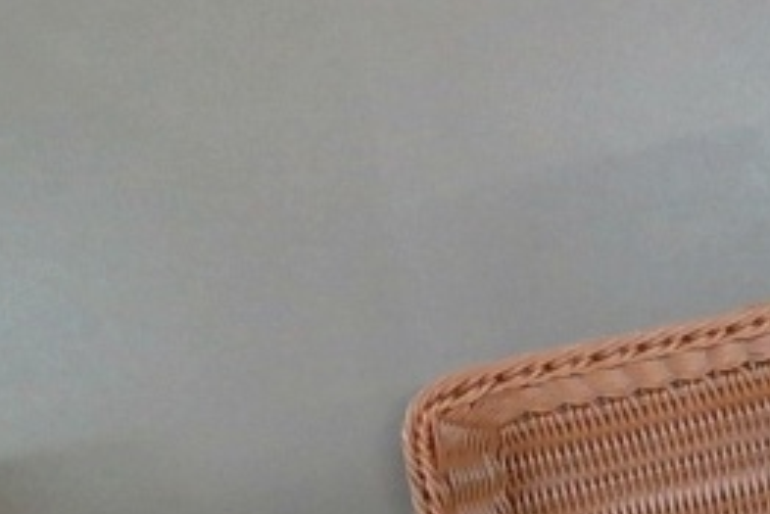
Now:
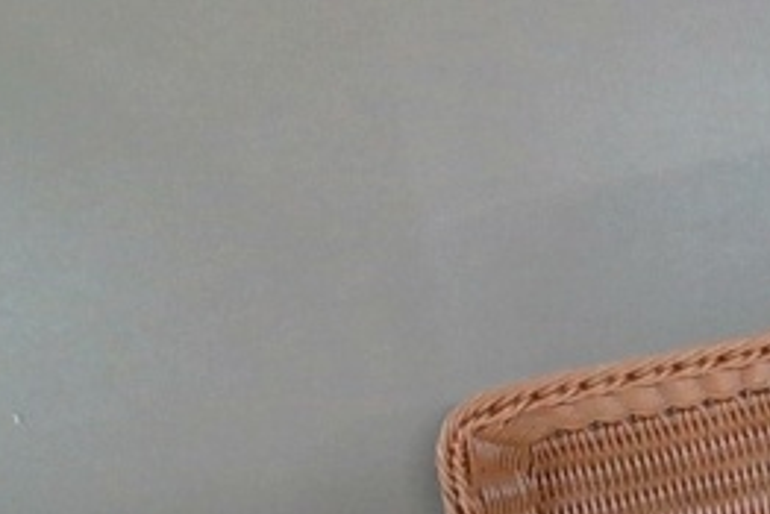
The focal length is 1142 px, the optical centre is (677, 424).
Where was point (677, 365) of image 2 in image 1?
[641, 346]
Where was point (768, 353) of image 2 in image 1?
[734, 333]
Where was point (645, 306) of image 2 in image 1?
[612, 287]
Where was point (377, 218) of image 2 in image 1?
[341, 201]
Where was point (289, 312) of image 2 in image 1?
[254, 297]
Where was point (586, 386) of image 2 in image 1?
[550, 367]
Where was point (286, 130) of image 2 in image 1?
[248, 113]
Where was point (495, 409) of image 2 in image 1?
[459, 392]
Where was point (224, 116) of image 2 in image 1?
[186, 98]
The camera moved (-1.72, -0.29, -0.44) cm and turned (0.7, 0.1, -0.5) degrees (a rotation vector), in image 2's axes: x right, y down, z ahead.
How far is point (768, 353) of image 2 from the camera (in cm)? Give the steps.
In image 1: (734, 333)
Lens distortion: small
Corrected for the turn = (734, 333) rotated by (-0.7, -0.1, 0.5) degrees = (733, 348)
Disparity in x = 733 - 768 = -35 px
Pixels from centre = 733 - 677 = 56 px
Depth = (focal length · move right - pixels from centre · move ahead) / disparity = (1142 · (-1.72) - 56 · (-0.44)) / (-35) = (-1964.24 - (-24.64)) / (-35) = -1939.6 / (-35) = 55.4 cm
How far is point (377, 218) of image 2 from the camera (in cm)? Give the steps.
In image 1: (341, 201)
Lens distortion: small
Corrected for the turn = (341, 201) rotated by (-0.7, -0.1, 0.5) degrees = (342, 212)
Disparity in x = 342 - 377 = -35 px
Pixels from centre = 342 - 677 = -335 px
Depth = (focal length · move right - pixels from centre · move ahead) / disparity = (1142 · (-1.72) - (-335) · (-0.44)) / (-35) = (-1964.24 - 147.4) / (-35) = -2111.64 / (-35) = 60.3 cm
